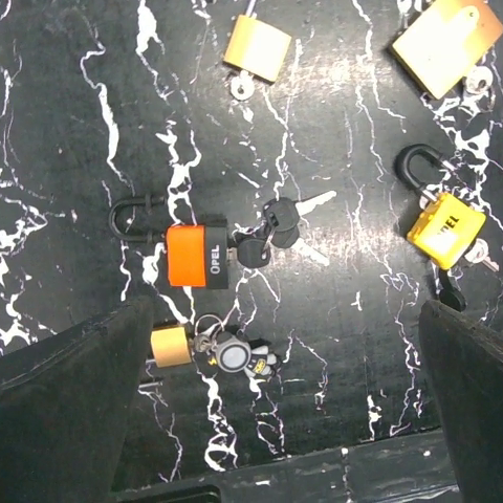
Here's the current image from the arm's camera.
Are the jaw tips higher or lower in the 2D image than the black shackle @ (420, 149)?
Lower

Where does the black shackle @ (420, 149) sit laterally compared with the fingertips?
Right: 97 mm

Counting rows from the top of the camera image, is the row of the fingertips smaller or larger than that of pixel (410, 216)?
Larger

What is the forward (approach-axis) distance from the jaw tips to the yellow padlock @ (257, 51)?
About 205 mm

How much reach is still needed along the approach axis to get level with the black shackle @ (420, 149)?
About 187 mm

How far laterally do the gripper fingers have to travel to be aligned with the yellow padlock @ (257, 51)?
Left: 19 mm

